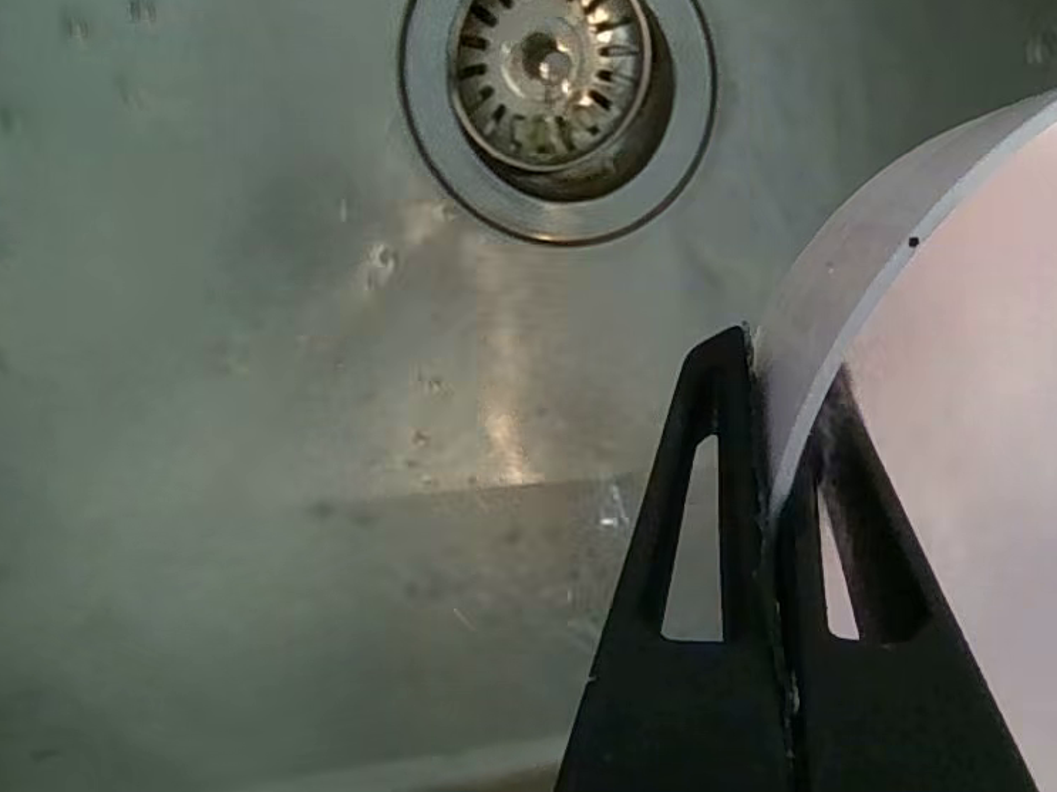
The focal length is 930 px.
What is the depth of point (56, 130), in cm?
26.7
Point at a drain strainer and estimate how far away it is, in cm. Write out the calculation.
Pixel: (554, 41)
Endpoints: (401, 73), (713, 73)
Size in pixels = 713 - 401 = 312 px
Real size ≈ 11.4 cm
Distance = focal length × real size / size in pixels = 930 × 11.4 / 312 = 34.0 cm
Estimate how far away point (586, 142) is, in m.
0.335
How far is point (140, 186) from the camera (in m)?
0.280
